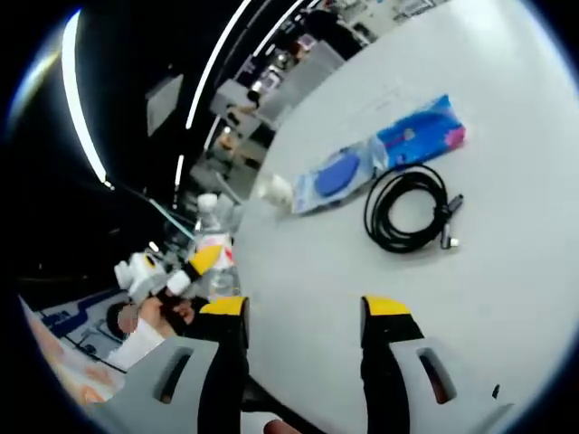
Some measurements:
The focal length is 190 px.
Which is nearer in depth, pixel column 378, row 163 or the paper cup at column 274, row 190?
It's pixel column 378, row 163.
